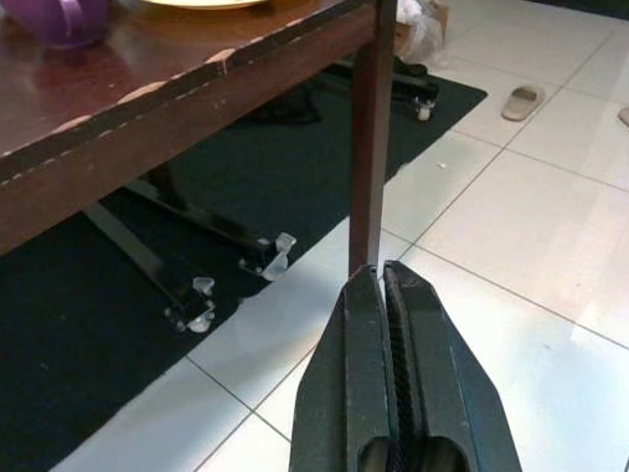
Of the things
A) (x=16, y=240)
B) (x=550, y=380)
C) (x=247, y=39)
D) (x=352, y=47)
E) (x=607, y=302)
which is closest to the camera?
(x=16, y=240)

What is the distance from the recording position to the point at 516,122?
158.3 cm

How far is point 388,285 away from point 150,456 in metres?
0.89

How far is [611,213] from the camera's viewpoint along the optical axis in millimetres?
1247

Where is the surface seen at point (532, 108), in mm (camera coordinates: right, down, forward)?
(746, -434, 1643)

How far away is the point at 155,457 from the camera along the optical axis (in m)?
0.85

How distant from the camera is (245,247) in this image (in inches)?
41.21

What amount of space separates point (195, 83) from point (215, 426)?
0.68 m

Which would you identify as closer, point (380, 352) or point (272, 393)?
point (380, 352)

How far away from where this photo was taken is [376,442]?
66 millimetres

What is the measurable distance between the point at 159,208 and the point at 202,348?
0.36m

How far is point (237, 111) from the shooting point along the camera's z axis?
46.9cm

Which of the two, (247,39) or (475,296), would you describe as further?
(475,296)

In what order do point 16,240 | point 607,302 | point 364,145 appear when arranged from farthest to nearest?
point 607,302
point 364,145
point 16,240

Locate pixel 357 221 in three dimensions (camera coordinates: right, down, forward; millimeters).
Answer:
(73, -25, 826)

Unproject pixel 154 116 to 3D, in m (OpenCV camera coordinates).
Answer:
(-0.123, -0.092, 0.379)

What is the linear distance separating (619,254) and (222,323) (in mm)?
929

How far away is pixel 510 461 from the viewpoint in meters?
0.07

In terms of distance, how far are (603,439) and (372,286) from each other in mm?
941

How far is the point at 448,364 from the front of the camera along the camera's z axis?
0.07 metres

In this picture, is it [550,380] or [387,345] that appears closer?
[387,345]

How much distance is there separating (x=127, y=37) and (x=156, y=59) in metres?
0.06

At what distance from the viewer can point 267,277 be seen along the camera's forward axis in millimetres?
1090
